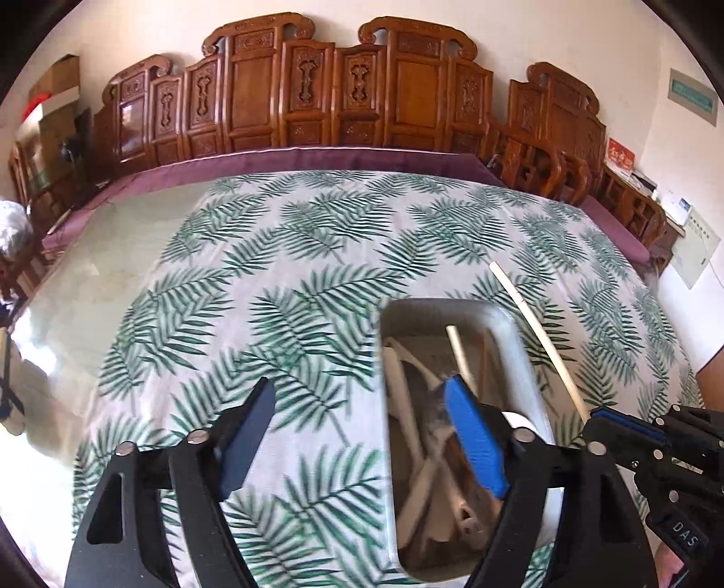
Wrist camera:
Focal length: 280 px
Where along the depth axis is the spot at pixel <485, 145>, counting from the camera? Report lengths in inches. About 39.4 in from the camera.
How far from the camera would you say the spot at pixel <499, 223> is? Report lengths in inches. Around 17.4 in.
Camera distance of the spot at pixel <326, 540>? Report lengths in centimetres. Estimated at 14.4 cm.
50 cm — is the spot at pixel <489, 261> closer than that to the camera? yes
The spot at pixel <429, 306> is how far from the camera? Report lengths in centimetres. 23.3 cm or so.
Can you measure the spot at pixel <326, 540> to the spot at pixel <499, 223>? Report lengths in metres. Best guess: 0.514 m.
